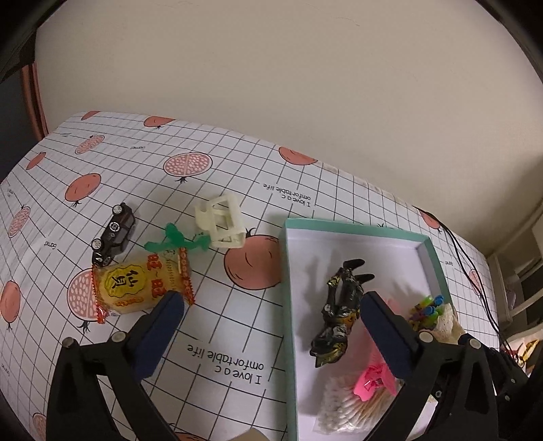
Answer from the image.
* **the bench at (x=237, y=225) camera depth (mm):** 193
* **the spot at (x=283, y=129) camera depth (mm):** 348
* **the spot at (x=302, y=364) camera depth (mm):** 154
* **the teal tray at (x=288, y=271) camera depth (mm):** 177
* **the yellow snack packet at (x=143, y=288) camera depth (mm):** 144
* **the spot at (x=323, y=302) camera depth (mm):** 193
